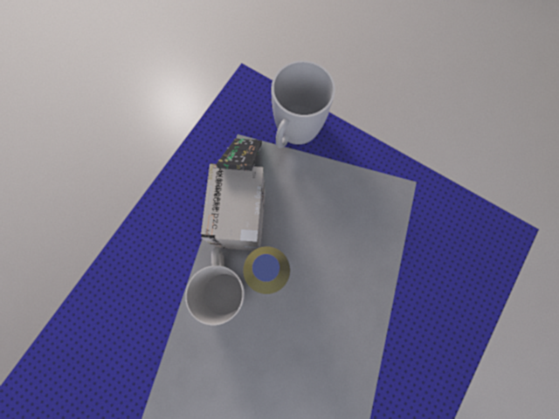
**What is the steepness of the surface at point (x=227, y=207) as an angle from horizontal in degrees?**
approximately 0°

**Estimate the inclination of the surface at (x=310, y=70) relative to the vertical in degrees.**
approximately 0°

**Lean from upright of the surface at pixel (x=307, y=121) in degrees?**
approximately 1°

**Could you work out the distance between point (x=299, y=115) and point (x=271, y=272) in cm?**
approximately 22.5 centimetres

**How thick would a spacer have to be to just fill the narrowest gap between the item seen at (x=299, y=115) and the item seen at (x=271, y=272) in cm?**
approximately 16.2 centimetres

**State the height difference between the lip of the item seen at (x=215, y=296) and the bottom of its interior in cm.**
approximately 8.0 centimetres

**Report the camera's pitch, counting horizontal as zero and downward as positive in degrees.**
approximately 77°

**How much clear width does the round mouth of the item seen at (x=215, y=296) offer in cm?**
approximately 7.1 centimetres

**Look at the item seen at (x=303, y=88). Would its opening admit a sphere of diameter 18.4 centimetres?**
no

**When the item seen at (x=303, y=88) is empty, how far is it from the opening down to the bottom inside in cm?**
approximately 10.4 centimetres

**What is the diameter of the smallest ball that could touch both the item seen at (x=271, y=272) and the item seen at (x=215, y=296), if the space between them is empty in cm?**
approximately 0.7 centimetres

